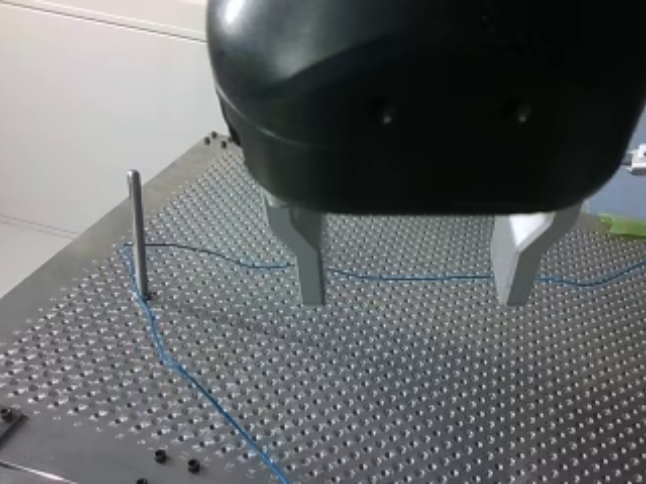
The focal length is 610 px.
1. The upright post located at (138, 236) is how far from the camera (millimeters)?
666 mm
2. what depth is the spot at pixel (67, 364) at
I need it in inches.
24.1 in
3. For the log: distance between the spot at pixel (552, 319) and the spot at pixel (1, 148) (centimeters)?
171.7 cm
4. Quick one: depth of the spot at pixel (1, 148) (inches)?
74.4 in
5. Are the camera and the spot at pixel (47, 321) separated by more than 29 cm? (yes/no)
yes
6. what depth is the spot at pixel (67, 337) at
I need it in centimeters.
64.4 cm
